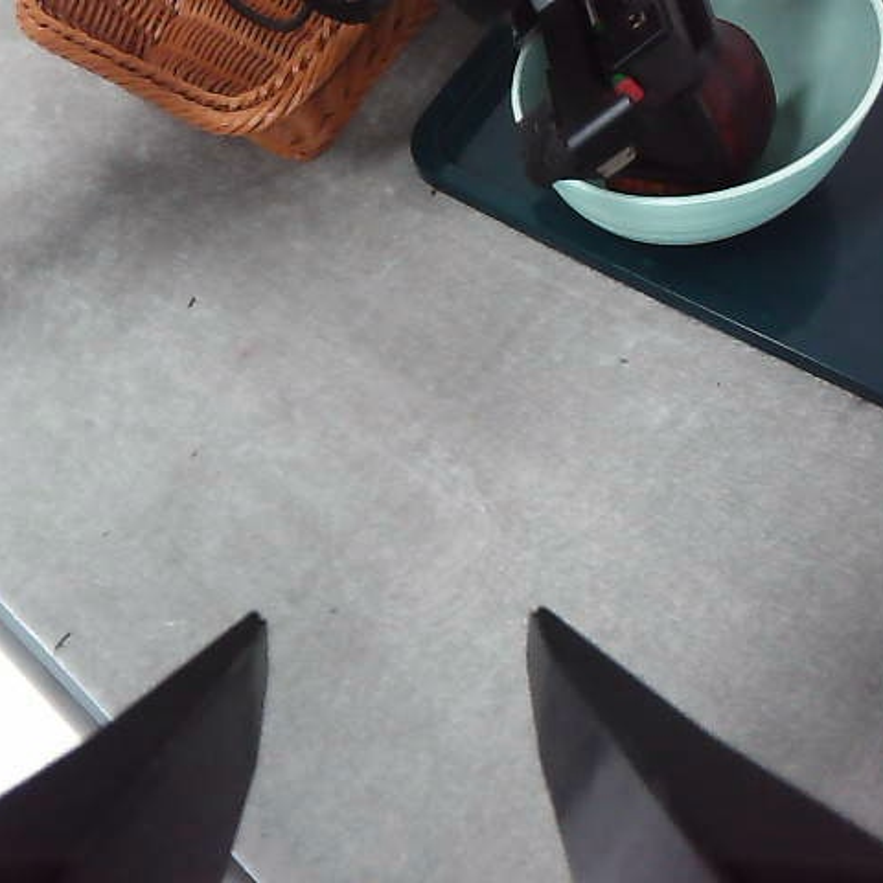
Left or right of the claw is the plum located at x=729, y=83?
right
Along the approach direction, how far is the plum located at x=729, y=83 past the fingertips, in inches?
7.4
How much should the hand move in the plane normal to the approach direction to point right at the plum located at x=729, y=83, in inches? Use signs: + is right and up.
(4.2, 3.2)
